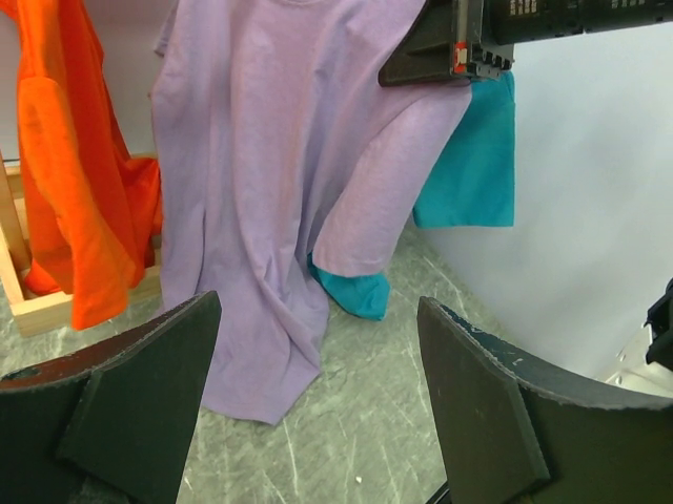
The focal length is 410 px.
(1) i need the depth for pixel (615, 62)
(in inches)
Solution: Depth: 22.4 in.
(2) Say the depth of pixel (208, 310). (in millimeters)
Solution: Approximately 137 mm.
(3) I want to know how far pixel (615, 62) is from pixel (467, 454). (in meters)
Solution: My estimate is 0.675 m.
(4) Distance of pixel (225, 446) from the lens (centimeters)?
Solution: I'd say 48.4 cm.
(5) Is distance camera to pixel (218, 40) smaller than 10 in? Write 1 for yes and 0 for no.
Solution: 0
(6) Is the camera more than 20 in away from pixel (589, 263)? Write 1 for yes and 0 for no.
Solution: 1
